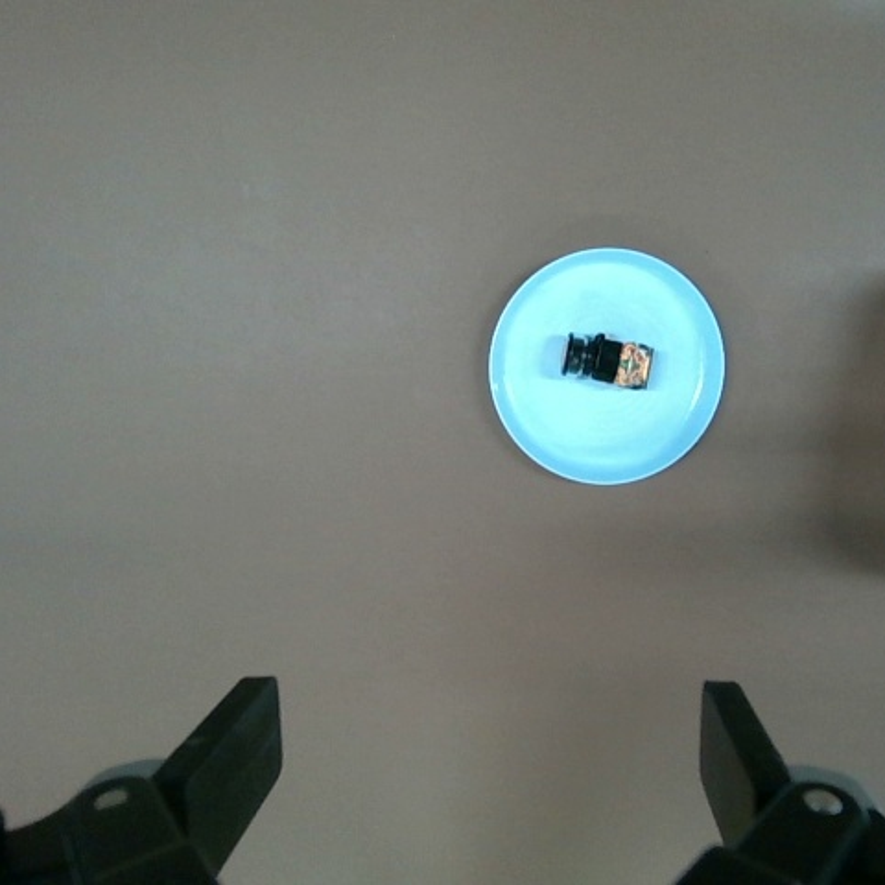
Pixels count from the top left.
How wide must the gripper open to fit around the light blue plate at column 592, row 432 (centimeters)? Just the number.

18.6

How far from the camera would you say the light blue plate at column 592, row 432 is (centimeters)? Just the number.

58.7

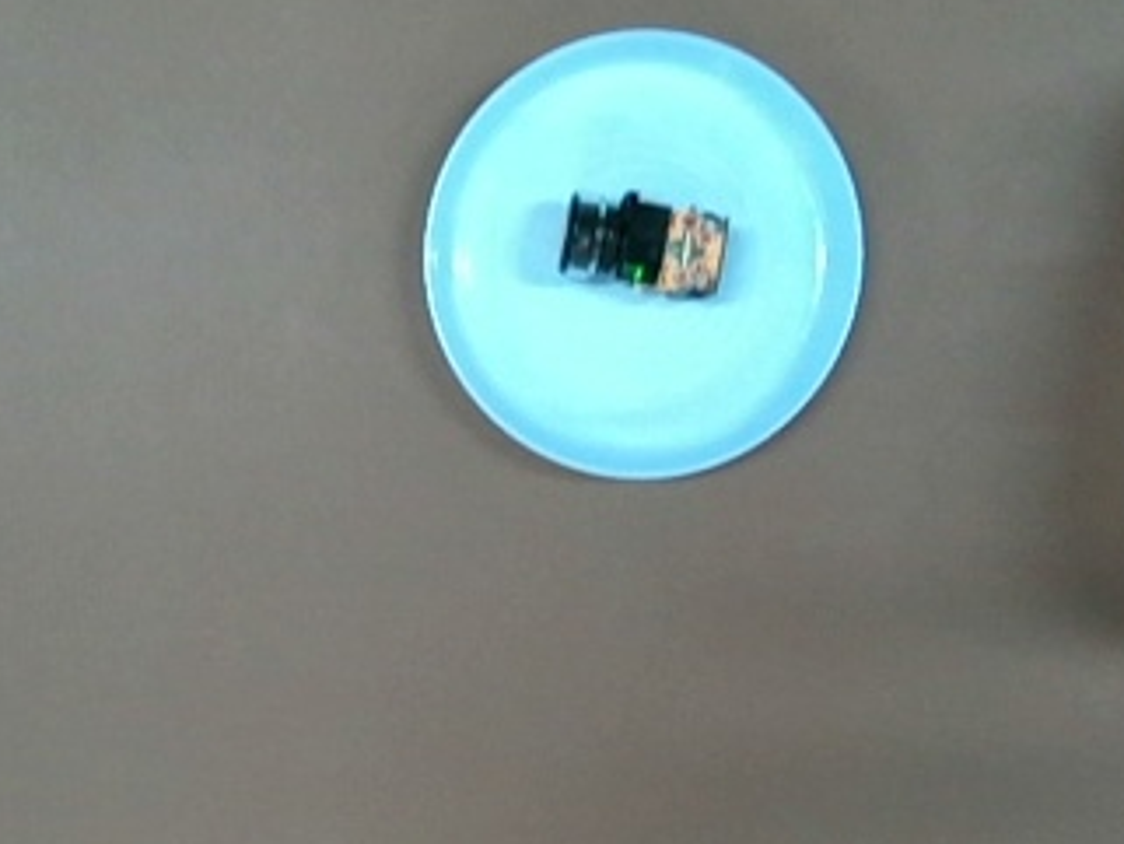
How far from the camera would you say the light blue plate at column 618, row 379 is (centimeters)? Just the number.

59.7

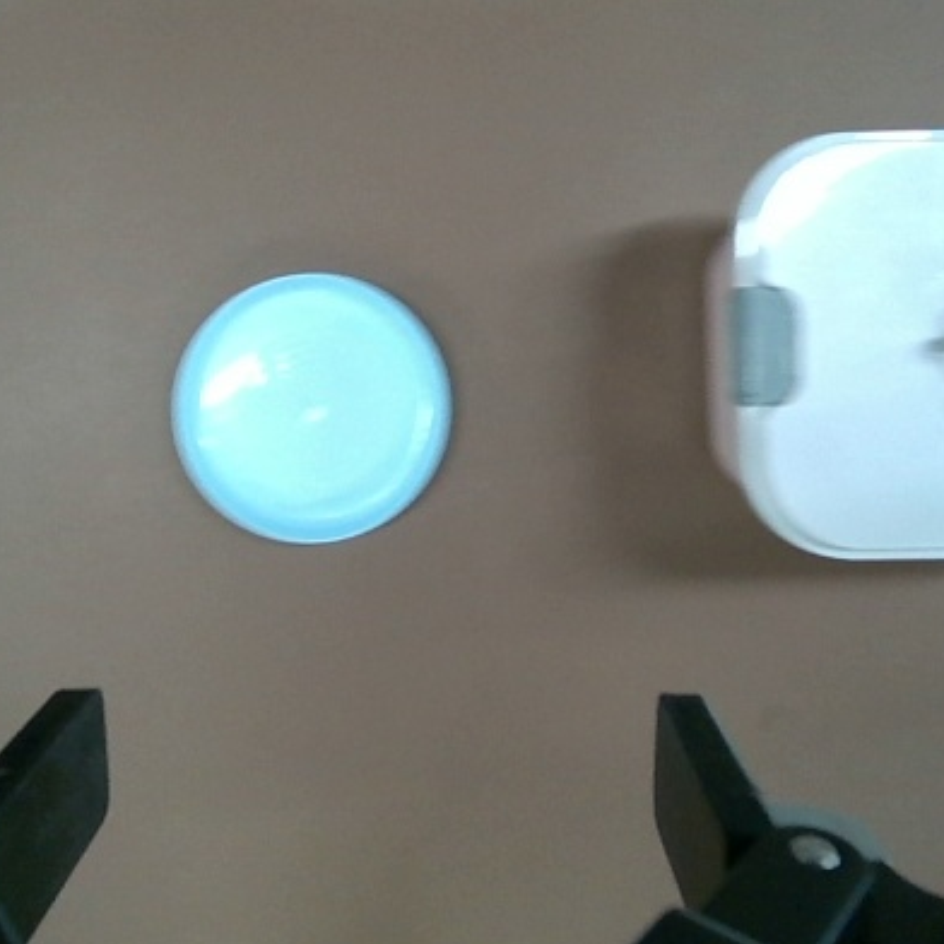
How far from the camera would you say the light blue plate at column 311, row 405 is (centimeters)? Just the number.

65.8

